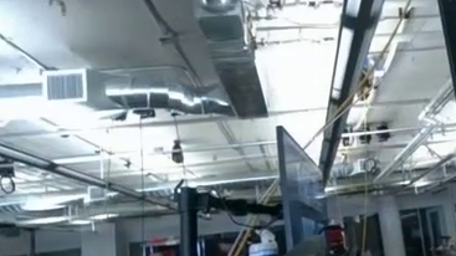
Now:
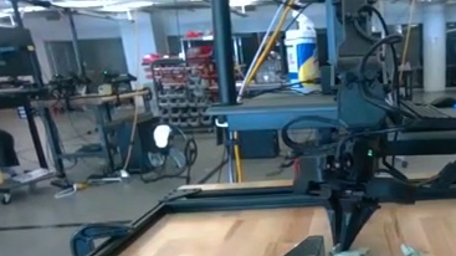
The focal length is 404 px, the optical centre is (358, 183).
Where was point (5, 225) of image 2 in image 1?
out of view
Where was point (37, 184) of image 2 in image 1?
out of view
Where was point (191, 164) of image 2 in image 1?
out of view
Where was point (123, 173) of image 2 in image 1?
out of view
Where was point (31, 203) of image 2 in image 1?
out of view
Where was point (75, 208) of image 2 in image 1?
out of view
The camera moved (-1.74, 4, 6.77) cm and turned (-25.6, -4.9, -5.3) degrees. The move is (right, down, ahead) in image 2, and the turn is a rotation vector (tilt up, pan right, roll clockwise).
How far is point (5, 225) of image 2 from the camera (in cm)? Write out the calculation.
In image 1: out of view, so can't triangulate
Depth: about 271.7 cm
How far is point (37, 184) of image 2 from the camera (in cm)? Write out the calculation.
In image 1: out of view, so can't triangulate
Depth: about 354.0 cm
